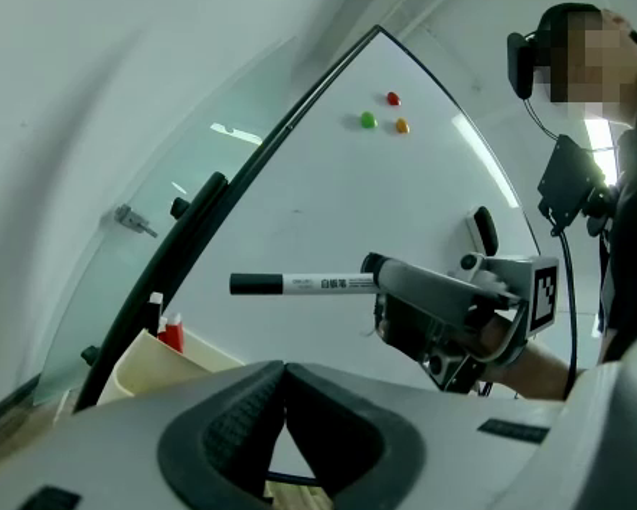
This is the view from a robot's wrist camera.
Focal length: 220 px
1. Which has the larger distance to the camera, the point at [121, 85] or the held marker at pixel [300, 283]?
the point at [121, 85]
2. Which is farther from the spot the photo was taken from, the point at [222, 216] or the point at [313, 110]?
the point at [313, 110]
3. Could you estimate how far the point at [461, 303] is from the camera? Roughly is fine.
approx. 6 inches
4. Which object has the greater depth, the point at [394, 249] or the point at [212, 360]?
the point at [394, 249]
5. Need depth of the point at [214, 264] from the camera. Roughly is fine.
approx. 9 inches
